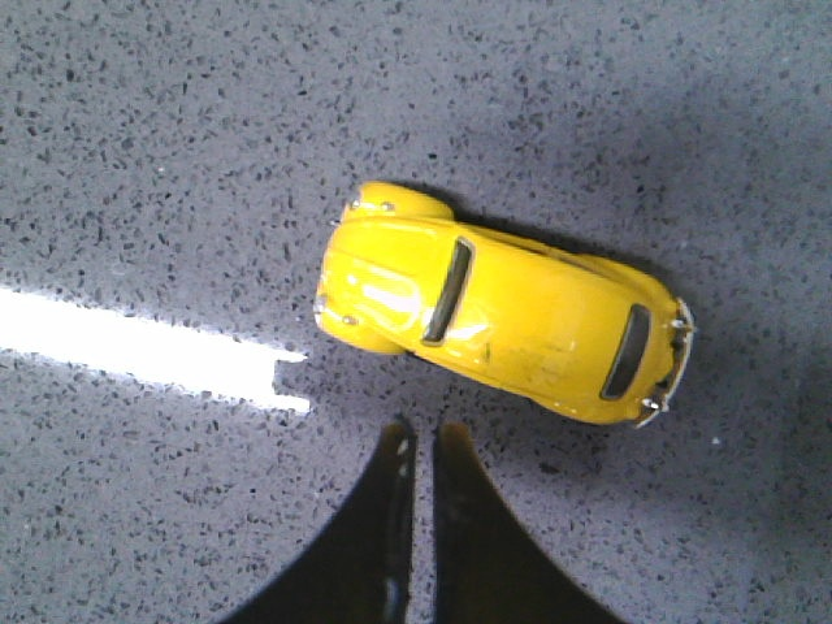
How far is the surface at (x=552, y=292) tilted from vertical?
78°.
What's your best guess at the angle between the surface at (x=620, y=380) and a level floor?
36°.
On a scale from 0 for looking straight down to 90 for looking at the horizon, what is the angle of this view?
3°.
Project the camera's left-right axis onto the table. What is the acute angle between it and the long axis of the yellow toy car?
19°.
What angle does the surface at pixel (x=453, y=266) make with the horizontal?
38°.
